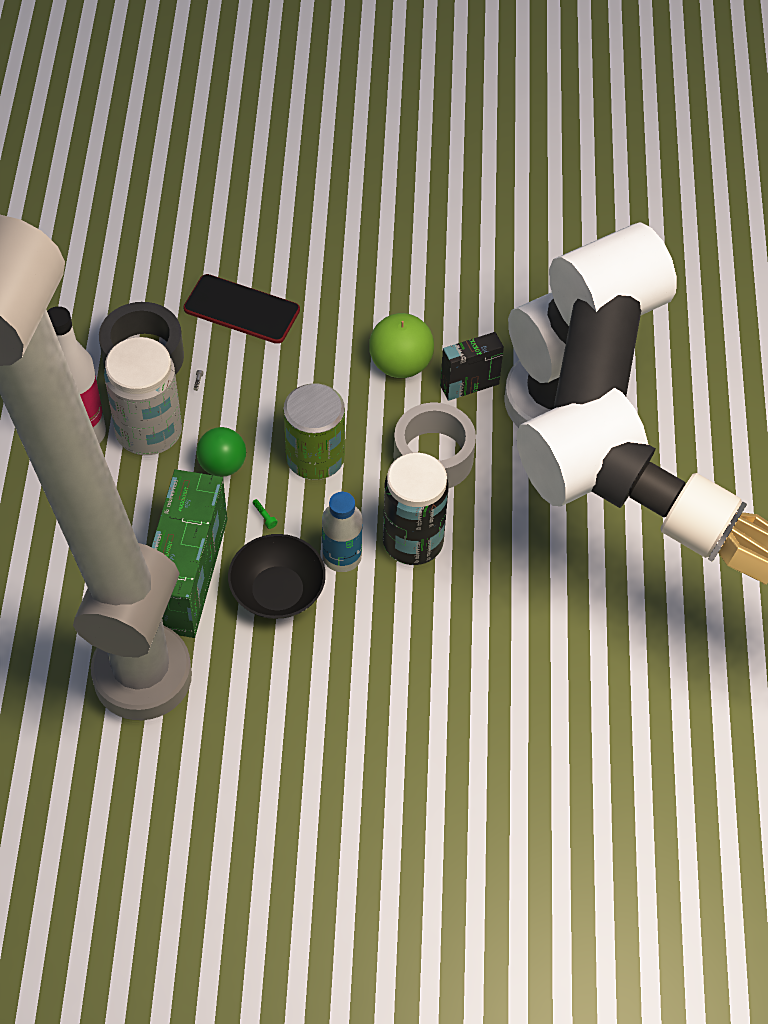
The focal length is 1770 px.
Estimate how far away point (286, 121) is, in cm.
254.8
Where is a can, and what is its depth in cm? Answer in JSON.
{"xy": [314, 431], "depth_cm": 212.4}
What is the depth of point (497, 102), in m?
2.58
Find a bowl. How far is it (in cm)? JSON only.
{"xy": [276, 576], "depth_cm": 213.4}
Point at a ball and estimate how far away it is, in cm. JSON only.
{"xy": [221, 451], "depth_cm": 216.7}
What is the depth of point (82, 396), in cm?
214.3
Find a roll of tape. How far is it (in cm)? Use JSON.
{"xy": [441, 424], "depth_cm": 224.0}
